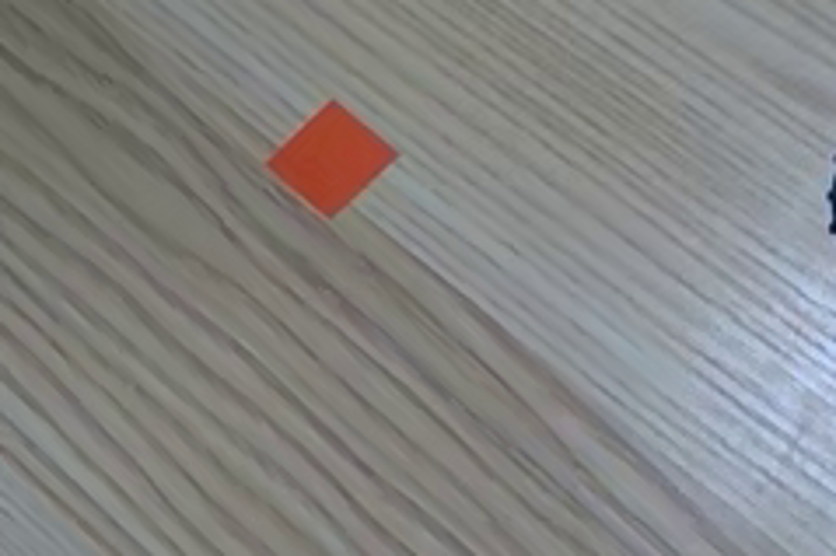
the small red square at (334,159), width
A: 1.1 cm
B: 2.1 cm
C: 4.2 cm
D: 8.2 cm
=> B: 2.1 cm
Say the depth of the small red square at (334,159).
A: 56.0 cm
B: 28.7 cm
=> B: 28.7 cm
